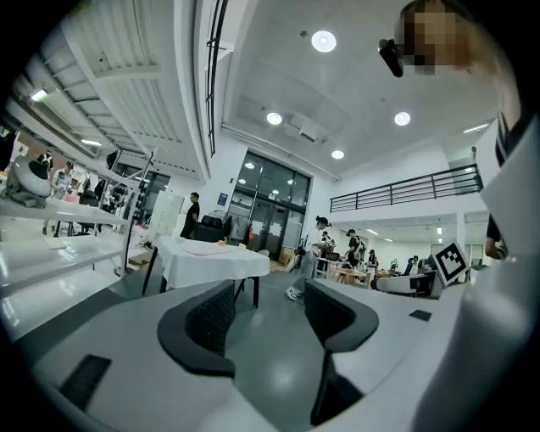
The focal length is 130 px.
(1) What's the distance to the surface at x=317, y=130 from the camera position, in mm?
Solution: About 4395 millimeters.
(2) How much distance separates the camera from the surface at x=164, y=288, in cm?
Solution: Maybe 69.8 centimeters.
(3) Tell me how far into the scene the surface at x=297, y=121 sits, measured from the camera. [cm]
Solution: Roughly 423.6 centimeters from the viewpoint.
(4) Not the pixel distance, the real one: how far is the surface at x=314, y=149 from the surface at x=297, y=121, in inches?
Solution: About 79.3 inches apart.
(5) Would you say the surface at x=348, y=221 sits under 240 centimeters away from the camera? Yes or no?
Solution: No.
